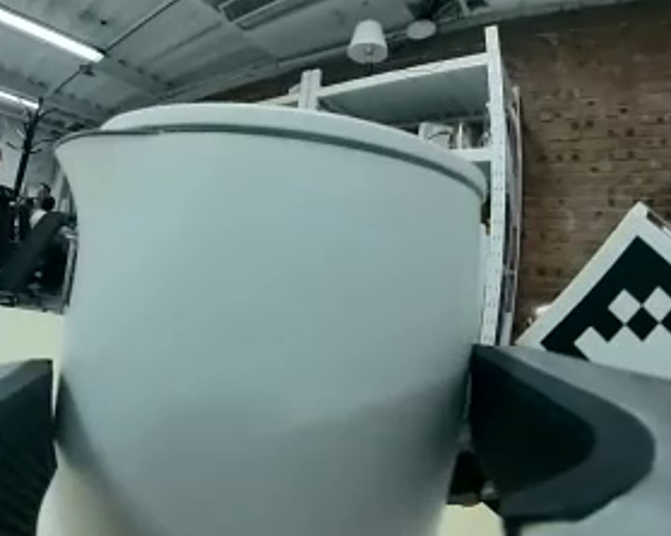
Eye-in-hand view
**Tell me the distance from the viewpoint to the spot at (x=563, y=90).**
Approx. 1.8 meters

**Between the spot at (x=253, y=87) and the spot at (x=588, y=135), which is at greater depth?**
The spot at (x=253, y=87)

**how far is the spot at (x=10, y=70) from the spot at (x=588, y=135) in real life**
Approx. 6.2 meters

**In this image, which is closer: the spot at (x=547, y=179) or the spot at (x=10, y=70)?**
The spot at (x=547, y=179)

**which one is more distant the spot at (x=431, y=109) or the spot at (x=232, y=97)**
The spot at (x=232, y=97)

